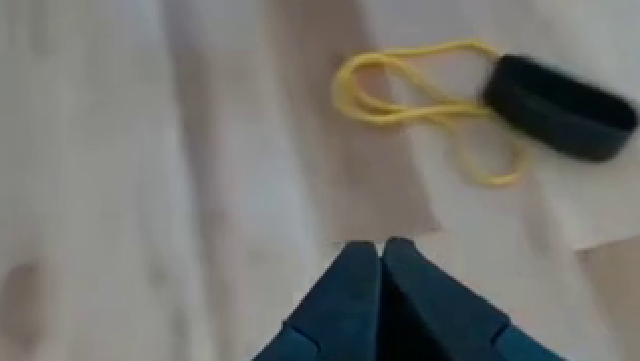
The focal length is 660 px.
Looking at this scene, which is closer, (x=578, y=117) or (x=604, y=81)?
(x=578, y=117)

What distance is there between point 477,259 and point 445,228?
0.016 m

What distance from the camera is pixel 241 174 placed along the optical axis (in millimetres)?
253

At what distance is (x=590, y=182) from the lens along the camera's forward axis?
0.247 meters

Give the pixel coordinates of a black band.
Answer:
(564, 107)

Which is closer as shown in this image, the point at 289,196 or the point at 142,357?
the point at 142,357

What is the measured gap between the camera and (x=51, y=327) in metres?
0.230

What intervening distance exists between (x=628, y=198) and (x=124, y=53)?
212mm

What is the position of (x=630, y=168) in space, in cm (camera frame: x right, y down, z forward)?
(11.9, -0.5, 24.9)

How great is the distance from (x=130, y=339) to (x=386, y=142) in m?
0.119

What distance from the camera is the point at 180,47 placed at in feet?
0.918

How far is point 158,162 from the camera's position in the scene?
0.257m

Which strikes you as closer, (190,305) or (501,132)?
(190,305)

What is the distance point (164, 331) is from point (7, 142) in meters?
0.105

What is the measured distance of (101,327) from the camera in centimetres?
23.0

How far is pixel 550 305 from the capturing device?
8.98 inches

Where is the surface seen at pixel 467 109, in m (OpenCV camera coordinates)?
(0.059, -0.028, 0.260)

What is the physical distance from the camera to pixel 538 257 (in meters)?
0.236
